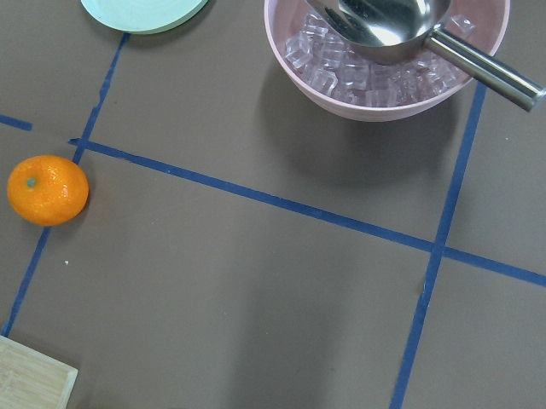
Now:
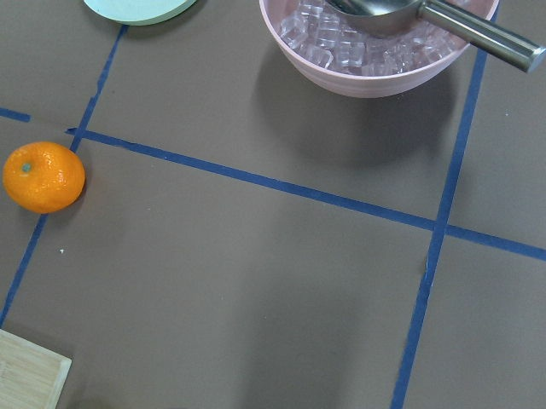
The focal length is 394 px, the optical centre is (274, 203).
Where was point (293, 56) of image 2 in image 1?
[296, 81]
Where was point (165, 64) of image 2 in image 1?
[168, 75]
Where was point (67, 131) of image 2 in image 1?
[70, 141]
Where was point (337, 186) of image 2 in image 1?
[338, 205]
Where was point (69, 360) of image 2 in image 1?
[76, 371]
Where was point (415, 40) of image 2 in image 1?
[419, 63]
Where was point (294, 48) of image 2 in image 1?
[298, 69]
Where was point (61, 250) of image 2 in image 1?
[66, 262]
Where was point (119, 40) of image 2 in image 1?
[121, 48]
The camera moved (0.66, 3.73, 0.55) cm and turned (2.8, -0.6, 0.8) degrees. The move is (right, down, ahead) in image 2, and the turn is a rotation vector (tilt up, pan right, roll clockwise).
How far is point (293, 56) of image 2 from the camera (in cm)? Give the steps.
In image 1: (296, 81)
Lens distortion: small
Without the rotation = (296, 81) rotated by (-2.8, 0.6, -0.8) degrees = (298, 101)
Parallax in y = 101 - 56 = 45 px
Pixels from centre = 101 - 203 = -102 px
Depth = (focal length * move down - pixels from centre * move ahead) / parallax = (394 * 3.73 - (-102) * 0.55) / 45 = (1469.62 - (-56.1)) / 45 = 1525.72 / 45 = 33.9 cm
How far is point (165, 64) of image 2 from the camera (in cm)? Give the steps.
In image 1: (168, 75)
Lens distortion: small
Without the rotation = (168, 75) rotated by (-2.8, 0.6, -0.8) degrees = (172, 98)
Parallax in y = 98 - 64 = 34 px
Pixels from centre = 98 - 203 = -105 px
Depth = (focal length * move down - pixels from centre * move ahead) / parallax = (394 * 3.73 - (-105) * 0.55) / 34 = (1469.62 - (-57.75)) / 34 = 1527.37 / 34 = 44.9 cm
